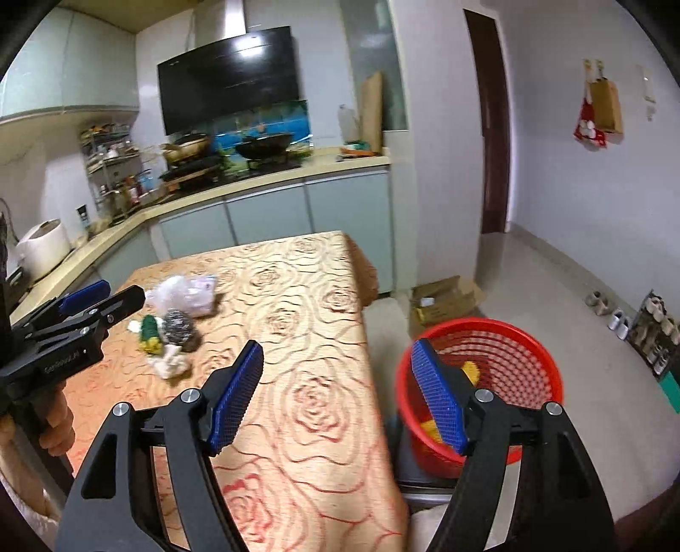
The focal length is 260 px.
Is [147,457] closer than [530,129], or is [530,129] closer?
[147,457]

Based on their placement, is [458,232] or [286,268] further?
[458,232]

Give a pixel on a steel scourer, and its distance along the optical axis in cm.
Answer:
(178, 327), 31.4 cm

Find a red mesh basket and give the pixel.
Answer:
(510, 361)

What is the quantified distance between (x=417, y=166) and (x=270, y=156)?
2.521ft

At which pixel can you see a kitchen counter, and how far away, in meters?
[256, 183], 1.031 meters

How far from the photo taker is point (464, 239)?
1022mm

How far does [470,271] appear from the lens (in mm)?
1121

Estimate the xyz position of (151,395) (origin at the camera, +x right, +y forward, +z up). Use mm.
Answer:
(-249, 258, -156)

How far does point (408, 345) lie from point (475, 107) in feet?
3.495

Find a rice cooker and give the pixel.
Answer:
(43,249)

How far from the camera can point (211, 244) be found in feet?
3.672

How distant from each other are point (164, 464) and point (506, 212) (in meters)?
2.596

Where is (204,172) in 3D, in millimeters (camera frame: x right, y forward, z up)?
(-627, 1046, 503)

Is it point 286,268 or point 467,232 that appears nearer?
point 286,268

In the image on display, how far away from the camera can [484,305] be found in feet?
4.223

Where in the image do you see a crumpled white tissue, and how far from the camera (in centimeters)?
(169, 361), 27.0 centimeters

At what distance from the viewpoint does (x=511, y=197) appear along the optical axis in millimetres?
1888

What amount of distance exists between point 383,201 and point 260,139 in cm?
64.0

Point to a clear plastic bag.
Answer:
(183, 292)

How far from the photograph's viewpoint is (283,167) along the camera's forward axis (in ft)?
3.678

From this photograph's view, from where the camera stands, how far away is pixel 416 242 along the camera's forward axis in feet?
3.299

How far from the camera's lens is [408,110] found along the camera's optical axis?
738 mm
